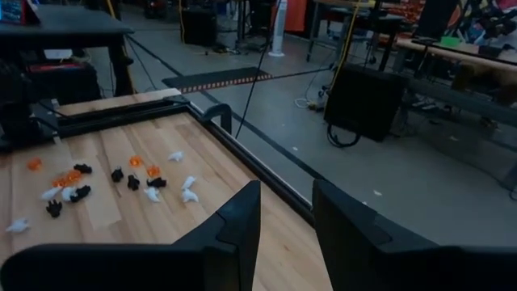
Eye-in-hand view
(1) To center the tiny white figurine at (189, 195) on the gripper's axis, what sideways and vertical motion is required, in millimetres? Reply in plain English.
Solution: To center the tiny white figurine at (189, 195) on the tool axis, the gripper moves 138 millimeters left and 188 millimeters down.
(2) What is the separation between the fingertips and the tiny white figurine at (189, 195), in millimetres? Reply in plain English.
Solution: The separation between the fingertips and the tiny white figurine at (189, 195) measures 386 millimeters.
